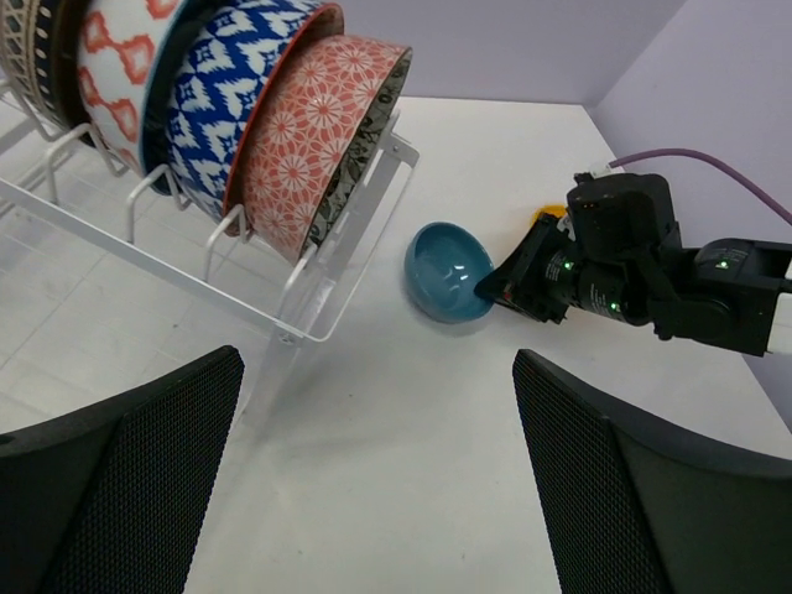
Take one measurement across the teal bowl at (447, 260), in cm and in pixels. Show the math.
True span ≈ 11.7 cm
Opposite edges: (449, 223), (449, 323)
Apparent span = 323 − 223 = 100 px
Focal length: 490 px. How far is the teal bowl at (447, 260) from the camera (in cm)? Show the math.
Depth = focal length × true span ÷ apparent span = 490 × 11.7 ÷ 100 = 57.3 cm
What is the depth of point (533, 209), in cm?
70.6
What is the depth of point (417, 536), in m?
0.438
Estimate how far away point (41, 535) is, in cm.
6.7
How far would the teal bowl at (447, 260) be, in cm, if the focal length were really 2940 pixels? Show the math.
Depth = focal length × true span ÷ apparent span = 2940 × 11.7 ÷ 100 = 344.0 cm
